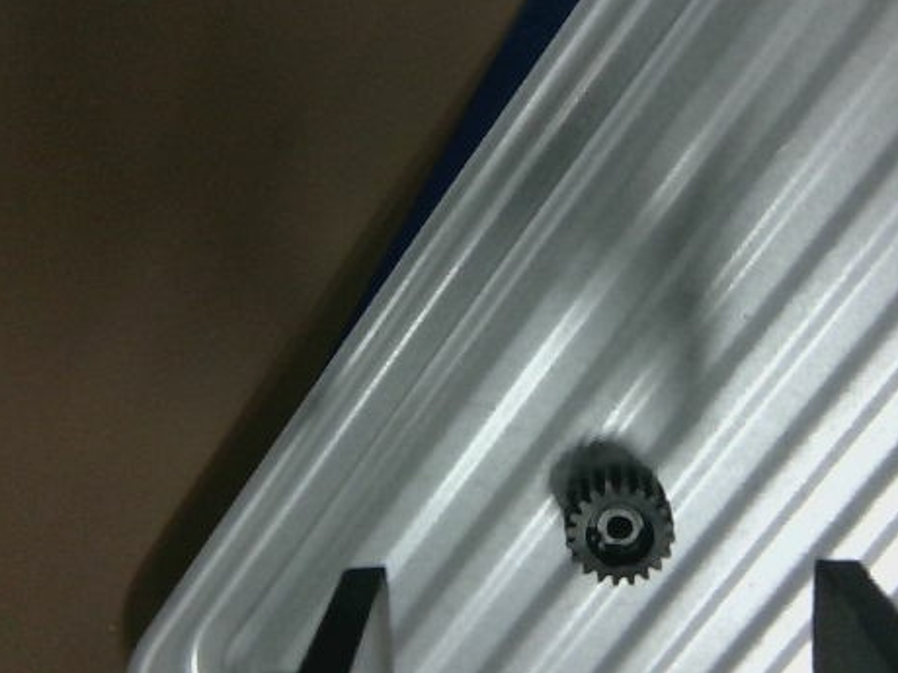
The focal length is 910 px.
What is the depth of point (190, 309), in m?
0.186
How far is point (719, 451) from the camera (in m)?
0.186
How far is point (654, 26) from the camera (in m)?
0.172
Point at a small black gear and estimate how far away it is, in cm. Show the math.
Pixel: (619, 523)
Edges: (618, 463), (618, 582)
Apparent span = 582 - 463 = 119 px
True span ~ 2.3 cm
Depth = focal length * true span / apparent span = 910 * 2.3 / 119 = 17.6 cm
